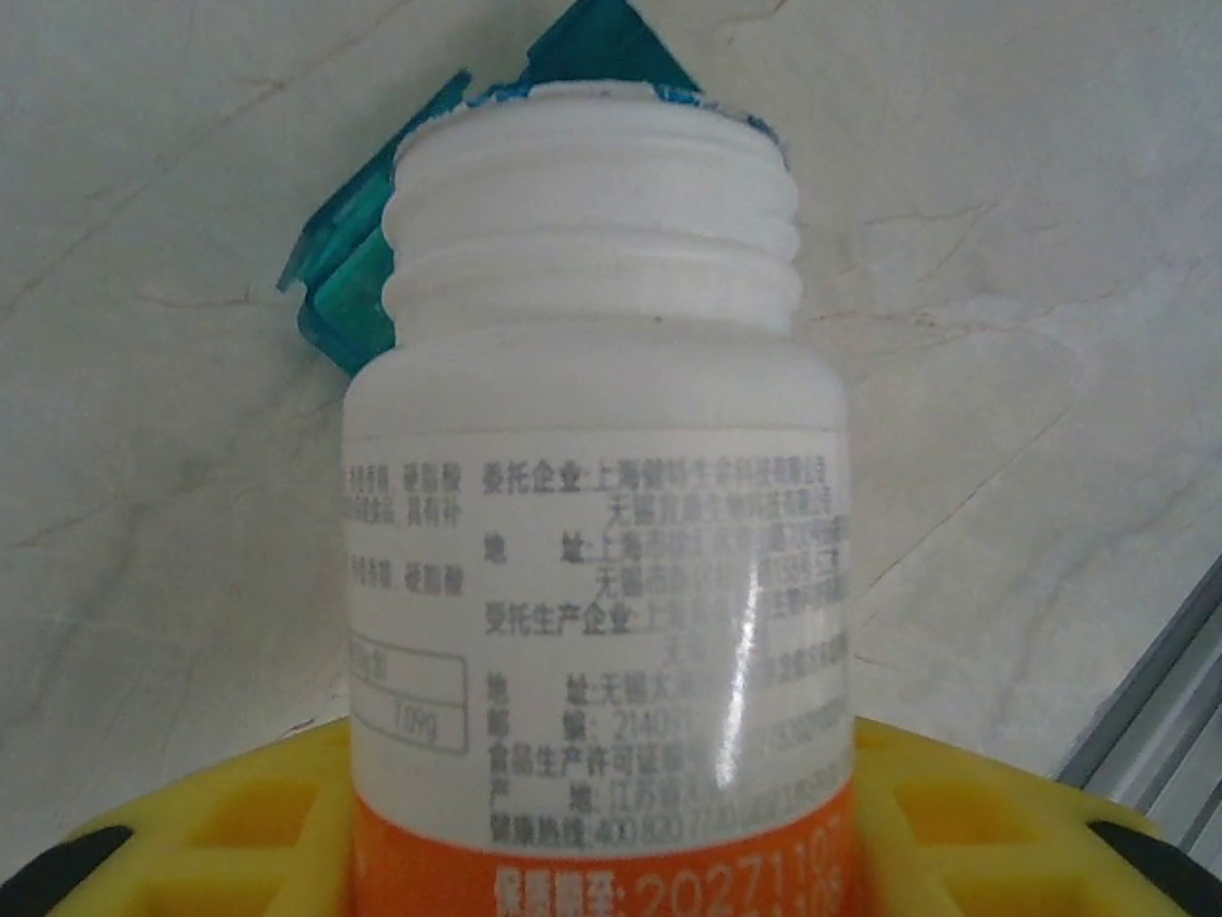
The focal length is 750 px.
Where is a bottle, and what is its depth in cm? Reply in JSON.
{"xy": [596, 463], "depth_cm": 5.1}
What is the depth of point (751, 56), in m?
0.18
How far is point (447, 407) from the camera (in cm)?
5.3
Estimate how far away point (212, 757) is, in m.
0.13
